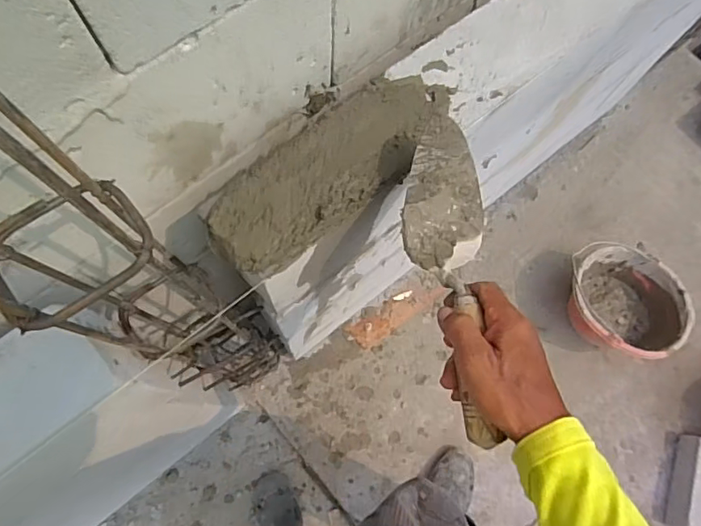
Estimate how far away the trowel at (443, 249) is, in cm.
45.0
